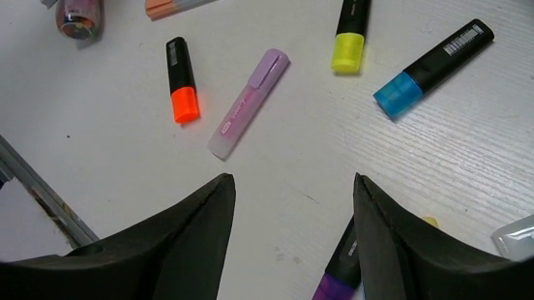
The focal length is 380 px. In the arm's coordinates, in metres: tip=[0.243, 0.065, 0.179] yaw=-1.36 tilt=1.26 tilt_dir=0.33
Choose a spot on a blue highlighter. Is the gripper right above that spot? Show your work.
Blue highlighter: pixel (455, 52)
Where the gripper would land: (377, 231)
Offset right in the image ≈ 0.074 m
Offset up in the image ≈ 0.136 m
Image right, in the arm's axes = (cos(yaw), sin(yaw)) = (cos(-1.36), sin(-1.36)) = (0.209, -0.978)
Image up, in the arm's axes = (-sin(yaw), cos(yaw)) = (0.978, 0.209)
Move = offset right * image right + offset up * image up = 0.074 * (0.209, -0.978) + 0.136 * (0.978, 0.209) = (0.148, -0.044) m
New position = tip + move = (0.243, 0.065) + (0.148, -0.044) = (0.391, 0.021) m
Distance to move = sqrt(0.148^2 + (-0.044)^2) = 0.154 m
Lined up (within 0.02 m)? 0.154 >= 0.02, so no
